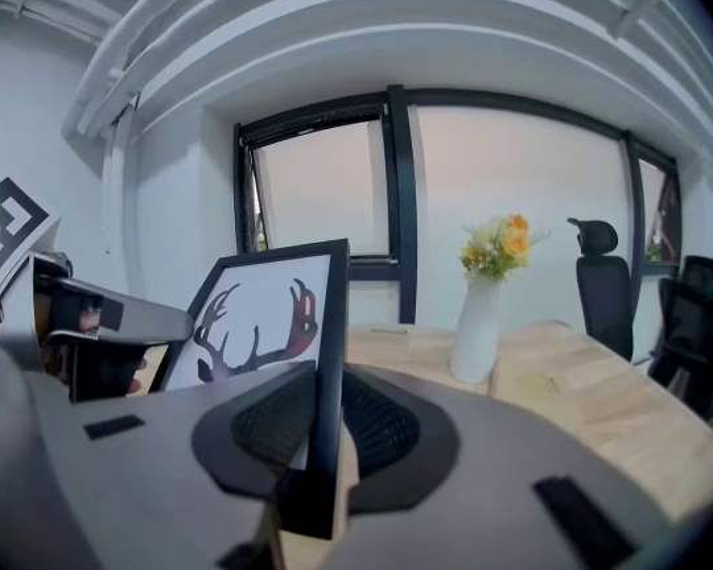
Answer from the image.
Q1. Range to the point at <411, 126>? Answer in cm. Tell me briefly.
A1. The depth is 78.7 cm.

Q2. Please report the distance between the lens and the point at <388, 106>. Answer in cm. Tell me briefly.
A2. The depth is 71.3 cm.

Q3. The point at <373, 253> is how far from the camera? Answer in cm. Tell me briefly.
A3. About 109.2 cm.

